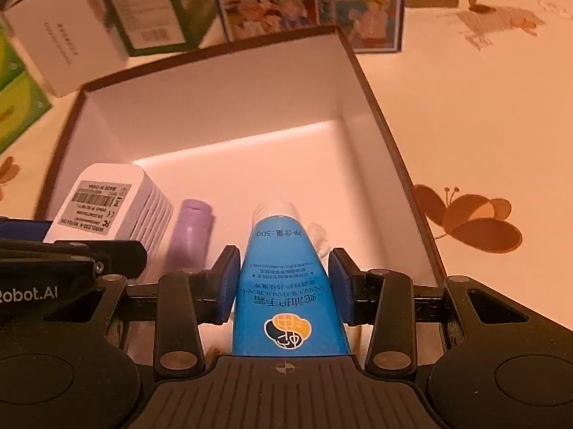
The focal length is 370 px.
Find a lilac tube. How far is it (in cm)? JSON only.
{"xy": [187, 252], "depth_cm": 28.4}
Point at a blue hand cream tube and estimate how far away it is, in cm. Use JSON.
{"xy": [286, 311], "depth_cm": 10.2}
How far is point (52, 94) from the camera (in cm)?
50.2
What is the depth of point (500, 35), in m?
0.446
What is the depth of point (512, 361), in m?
0.050
